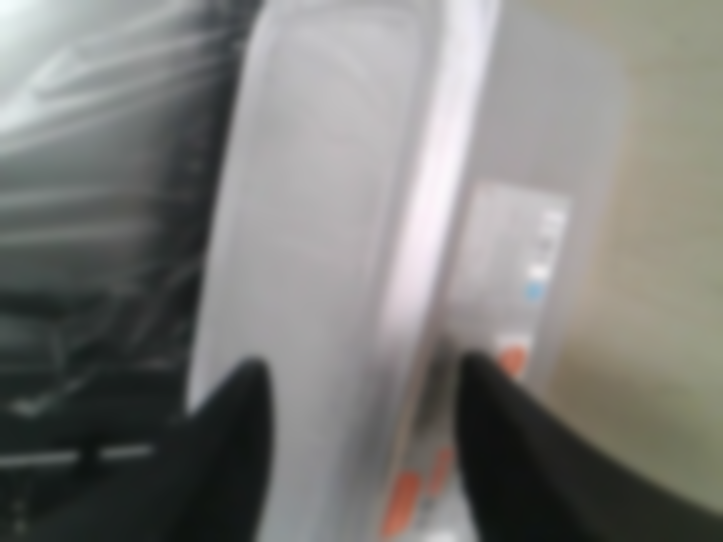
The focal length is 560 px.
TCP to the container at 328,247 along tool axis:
37 mm
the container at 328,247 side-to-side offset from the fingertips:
Left by 9 mm
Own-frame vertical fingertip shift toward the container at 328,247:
Up
